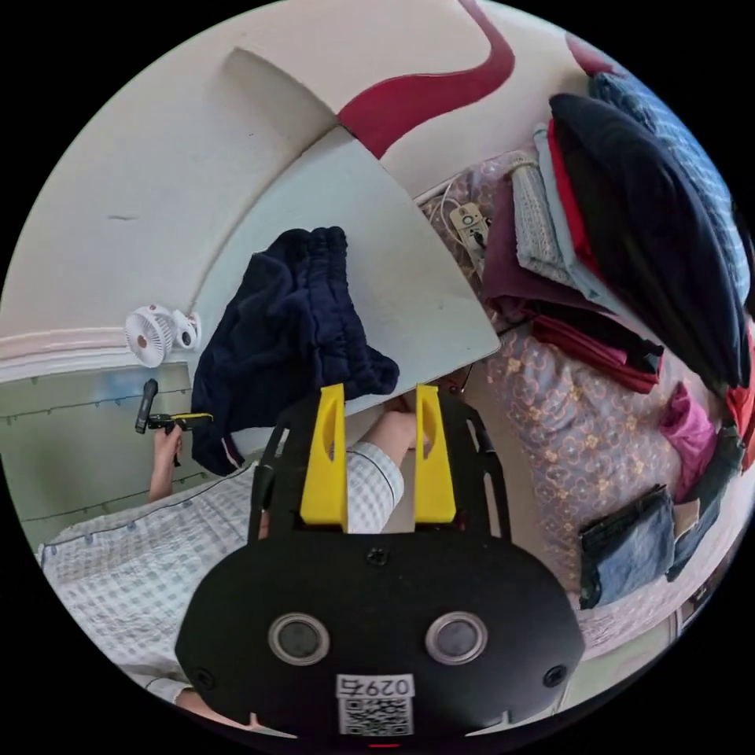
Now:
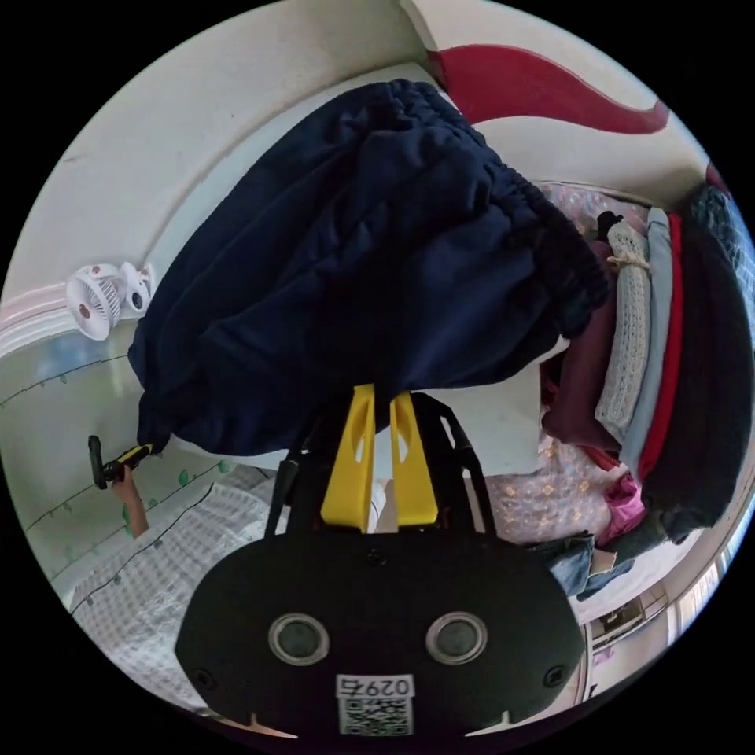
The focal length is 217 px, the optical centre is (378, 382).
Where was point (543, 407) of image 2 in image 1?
[477, 288]
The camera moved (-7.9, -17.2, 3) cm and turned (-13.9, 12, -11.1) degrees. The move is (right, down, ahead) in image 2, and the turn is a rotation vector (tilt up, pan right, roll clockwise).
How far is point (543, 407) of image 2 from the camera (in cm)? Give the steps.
In image 1: (477, 288)
Lens distortion: too large to triangulate
Depth ≈ 19.1 cm
